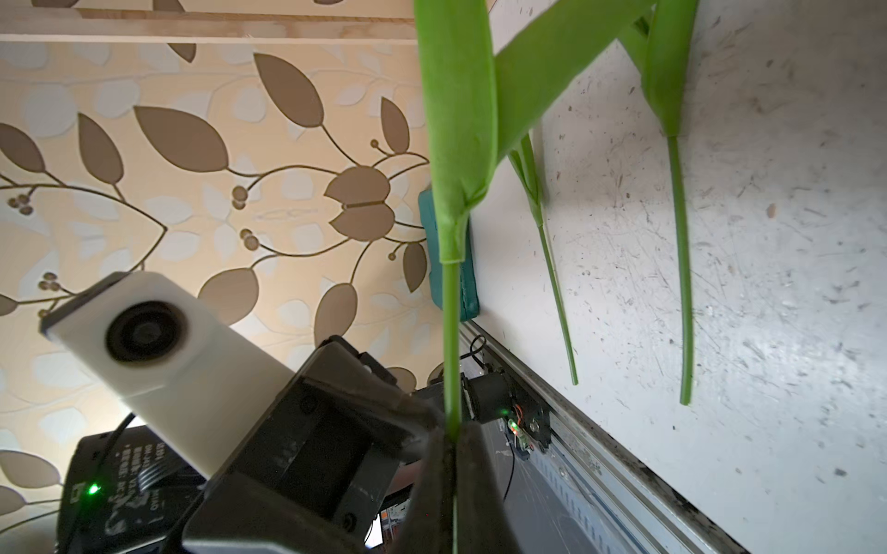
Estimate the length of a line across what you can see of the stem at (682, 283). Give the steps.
Actual span ≈ 16.2 cm
Edges: (675, 137), (688, 404)
Apparent span = √((688 - 675)² + (404 - 137)²) = 267 px
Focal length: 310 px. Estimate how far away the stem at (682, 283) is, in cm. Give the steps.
Depth = focal length × actual span / apparent span = 310 × 16.2 / 267 = 18.8 cm
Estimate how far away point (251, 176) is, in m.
0.62
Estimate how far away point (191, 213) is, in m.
0.59
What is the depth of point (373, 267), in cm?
71.7
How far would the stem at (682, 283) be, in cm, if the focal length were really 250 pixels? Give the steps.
Depth = focal length × actual span / apparent span = 250 × 16.2 / 267 = 15.2 cm
